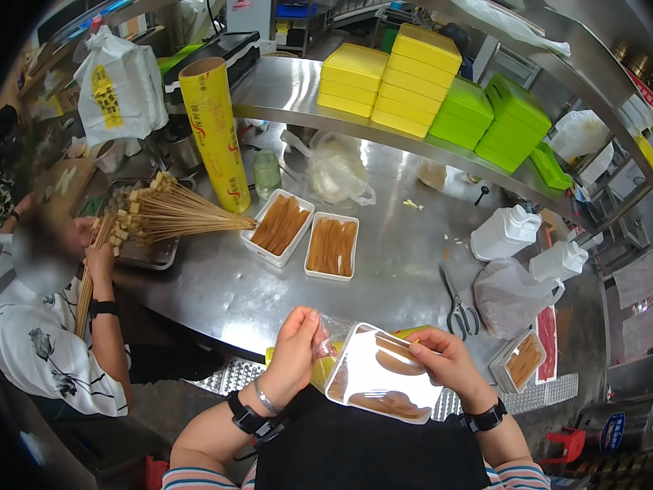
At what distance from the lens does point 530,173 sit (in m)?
0.460

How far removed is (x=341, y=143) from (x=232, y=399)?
0.655m

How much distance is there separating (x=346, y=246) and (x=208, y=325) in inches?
15.71

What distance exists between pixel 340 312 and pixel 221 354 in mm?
871

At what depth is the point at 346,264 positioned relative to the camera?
62.9 centimetres

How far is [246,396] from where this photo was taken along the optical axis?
0.906 feet

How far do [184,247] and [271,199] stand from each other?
0.903 feet

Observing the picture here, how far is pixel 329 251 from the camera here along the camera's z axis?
630mm

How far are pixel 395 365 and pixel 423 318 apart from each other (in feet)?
0.967

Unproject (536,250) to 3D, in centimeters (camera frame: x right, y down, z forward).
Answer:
(78.2, 2.3, 70.0)

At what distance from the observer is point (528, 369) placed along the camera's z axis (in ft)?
1.523

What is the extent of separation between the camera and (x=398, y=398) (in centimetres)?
31.1

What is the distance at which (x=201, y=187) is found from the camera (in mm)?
791

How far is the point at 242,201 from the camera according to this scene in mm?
642

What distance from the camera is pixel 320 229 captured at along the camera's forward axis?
0.646m

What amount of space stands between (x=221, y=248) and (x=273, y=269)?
0.156 meters

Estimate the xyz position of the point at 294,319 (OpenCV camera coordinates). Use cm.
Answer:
(-4.8, 10.7, 35.1)

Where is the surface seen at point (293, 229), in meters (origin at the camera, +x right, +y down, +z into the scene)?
(-0.080, -0.038, 0.603)
